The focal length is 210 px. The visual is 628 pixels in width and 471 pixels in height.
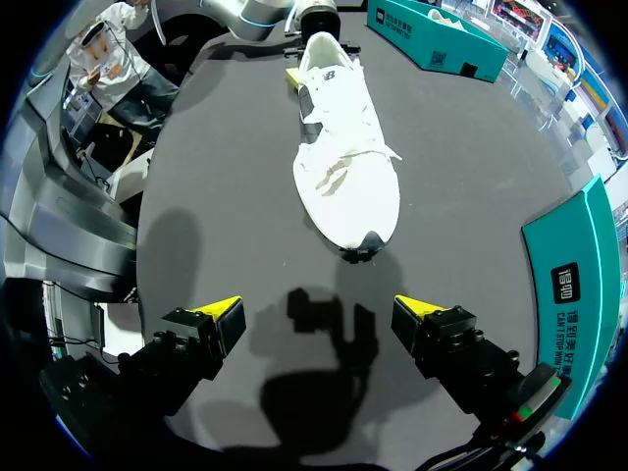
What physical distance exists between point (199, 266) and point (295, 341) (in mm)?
151

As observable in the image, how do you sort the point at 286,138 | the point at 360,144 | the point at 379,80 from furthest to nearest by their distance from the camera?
the point at 379,80
the point at 286,138
the point at 360,144

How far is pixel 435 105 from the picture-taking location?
297mm

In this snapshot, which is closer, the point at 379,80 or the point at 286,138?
the point at 286,138

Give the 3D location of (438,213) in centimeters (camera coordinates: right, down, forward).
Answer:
(15.1, -1.6, 23.2)

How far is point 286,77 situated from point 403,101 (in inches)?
9.38

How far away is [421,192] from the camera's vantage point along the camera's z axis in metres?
0.242

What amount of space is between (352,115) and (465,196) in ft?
0.639

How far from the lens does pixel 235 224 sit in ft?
0.808

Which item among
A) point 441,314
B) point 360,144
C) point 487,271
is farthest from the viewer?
point 487,271

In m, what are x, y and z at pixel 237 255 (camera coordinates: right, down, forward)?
(-0.096, 0.035, 0.233)

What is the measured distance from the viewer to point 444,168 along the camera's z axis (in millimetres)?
252

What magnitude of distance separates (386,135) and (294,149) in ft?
0.442

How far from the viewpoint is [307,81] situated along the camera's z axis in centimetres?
19.2

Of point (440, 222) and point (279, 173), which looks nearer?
point (440, 222)

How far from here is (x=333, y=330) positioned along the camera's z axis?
200 millimetres

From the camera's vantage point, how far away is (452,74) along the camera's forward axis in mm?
341

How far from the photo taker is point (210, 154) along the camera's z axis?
29.0 cm

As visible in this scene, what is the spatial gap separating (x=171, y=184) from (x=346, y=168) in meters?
0.290

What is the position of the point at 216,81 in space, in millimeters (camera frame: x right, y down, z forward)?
(-249, -351, 373)

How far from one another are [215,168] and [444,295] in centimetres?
35.5

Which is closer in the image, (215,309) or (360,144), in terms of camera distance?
(215,309)

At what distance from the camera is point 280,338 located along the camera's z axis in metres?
0.200
